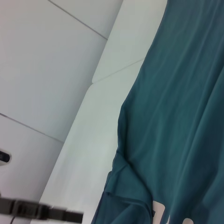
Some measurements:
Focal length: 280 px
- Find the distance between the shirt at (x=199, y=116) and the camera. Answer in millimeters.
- 376 millimeters
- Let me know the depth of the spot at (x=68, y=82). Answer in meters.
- 0.944 meters
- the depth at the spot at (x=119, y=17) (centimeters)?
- 98.5 centimeters
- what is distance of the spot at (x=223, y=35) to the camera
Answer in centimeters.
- 42.4 centimeters
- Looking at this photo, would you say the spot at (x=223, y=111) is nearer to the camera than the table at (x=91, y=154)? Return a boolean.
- True
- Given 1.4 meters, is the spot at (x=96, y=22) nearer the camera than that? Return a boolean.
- True
